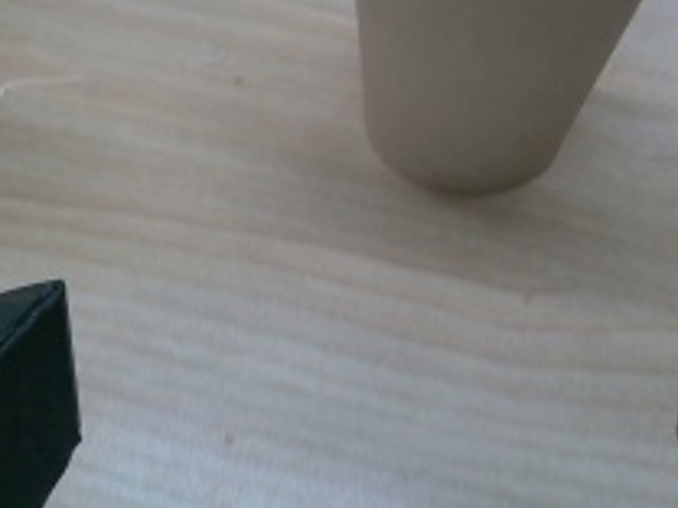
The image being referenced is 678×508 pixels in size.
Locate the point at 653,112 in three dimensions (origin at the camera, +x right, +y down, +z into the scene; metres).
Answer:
(0.087, -0.039, 0.200)

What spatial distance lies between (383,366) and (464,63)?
6.6 cm

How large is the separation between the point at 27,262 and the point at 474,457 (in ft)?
0.37

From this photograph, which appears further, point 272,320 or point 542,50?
point 272,320

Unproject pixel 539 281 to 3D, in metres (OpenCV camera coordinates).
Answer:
(0.047, 0.007, 0.168)

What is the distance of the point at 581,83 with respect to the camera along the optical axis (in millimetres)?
156

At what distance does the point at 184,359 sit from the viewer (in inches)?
6.10

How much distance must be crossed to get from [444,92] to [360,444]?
0.249 feet

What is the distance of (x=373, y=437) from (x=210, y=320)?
1.79 inches

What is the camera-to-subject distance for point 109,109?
198mm

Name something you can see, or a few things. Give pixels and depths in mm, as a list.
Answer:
- cup [490,21]: 132 mm

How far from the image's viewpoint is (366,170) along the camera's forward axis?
186mm

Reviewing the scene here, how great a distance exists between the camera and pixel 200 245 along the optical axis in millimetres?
172

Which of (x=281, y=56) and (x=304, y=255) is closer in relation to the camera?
(x=304, y=255)

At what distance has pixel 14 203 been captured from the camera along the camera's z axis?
0.587 ft

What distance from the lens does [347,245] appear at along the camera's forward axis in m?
0.17

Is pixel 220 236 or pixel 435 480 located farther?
pixel 220 236

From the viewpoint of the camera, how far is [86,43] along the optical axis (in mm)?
214
